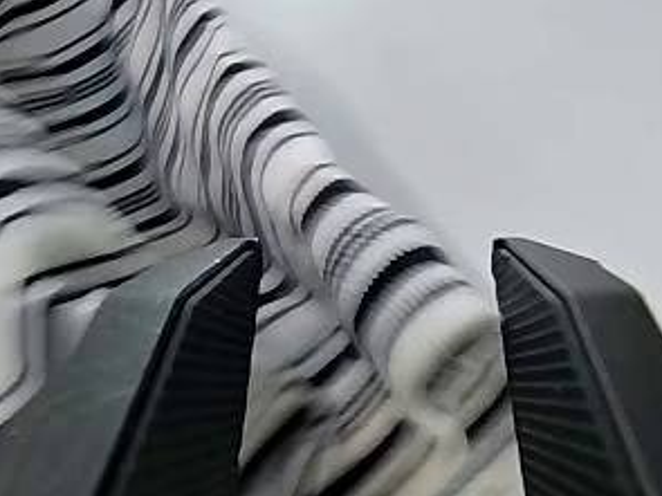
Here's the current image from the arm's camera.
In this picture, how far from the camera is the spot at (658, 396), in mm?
Looks like 60 mm.

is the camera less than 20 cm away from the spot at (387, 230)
yes

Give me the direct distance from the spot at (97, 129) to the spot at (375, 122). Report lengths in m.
Roughly 0.074 m.

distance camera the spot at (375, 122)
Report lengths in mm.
190 mm, roughly.

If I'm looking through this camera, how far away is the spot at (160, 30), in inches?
I'd say 7.4 in.

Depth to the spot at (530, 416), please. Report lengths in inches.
3.1 in or so.

